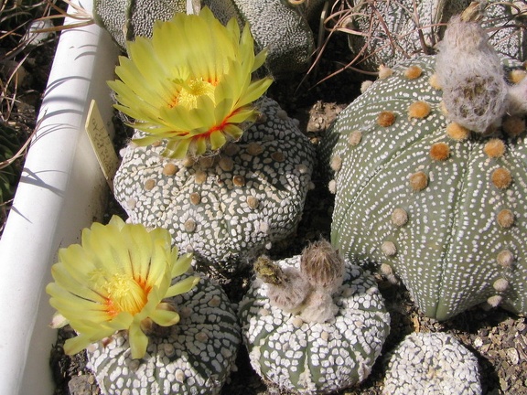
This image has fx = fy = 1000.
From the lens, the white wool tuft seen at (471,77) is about 14.8 inches away.
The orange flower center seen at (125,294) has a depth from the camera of 15.1 inches.
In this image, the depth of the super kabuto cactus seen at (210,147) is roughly 16.2 inches.
